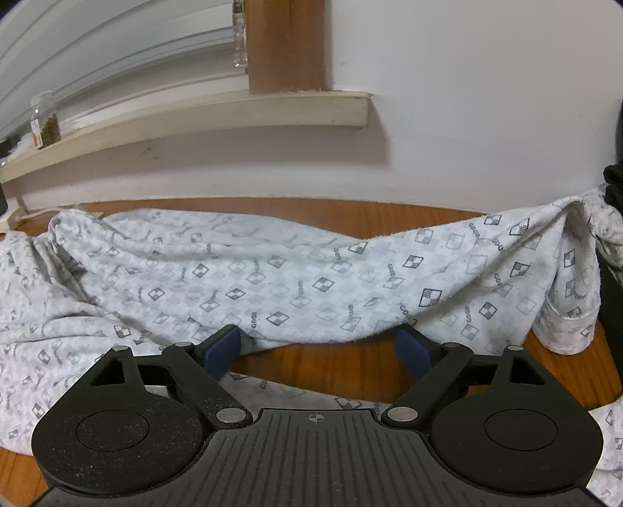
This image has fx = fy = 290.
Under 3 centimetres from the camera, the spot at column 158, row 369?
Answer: nope
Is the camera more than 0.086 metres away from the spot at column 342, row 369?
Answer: yep
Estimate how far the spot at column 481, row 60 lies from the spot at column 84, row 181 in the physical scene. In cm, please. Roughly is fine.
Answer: 53 centimetres
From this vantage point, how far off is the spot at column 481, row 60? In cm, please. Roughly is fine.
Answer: 20 centimetres
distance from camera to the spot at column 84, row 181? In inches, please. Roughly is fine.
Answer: 13 inches
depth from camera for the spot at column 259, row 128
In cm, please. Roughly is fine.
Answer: 27 centimetres
